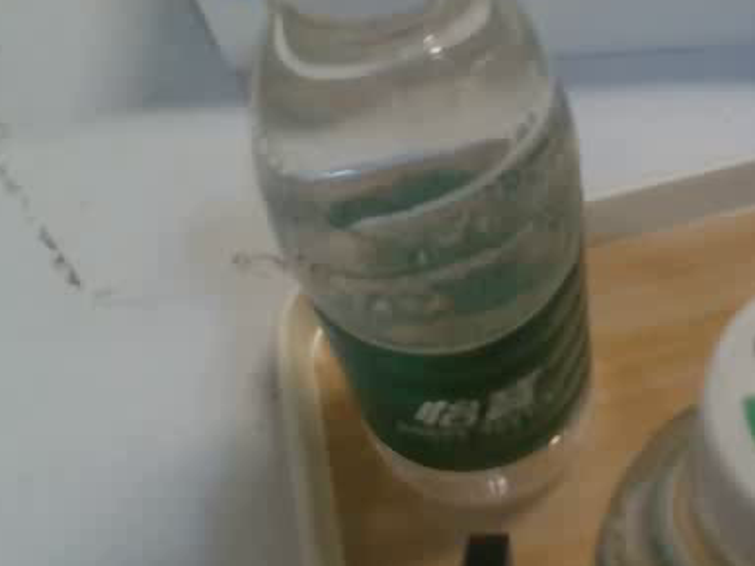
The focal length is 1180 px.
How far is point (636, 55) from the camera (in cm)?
38.8
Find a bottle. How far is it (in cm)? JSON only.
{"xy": [416, 147], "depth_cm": 19.0}
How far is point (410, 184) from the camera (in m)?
0.19
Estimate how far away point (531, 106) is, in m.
0.20
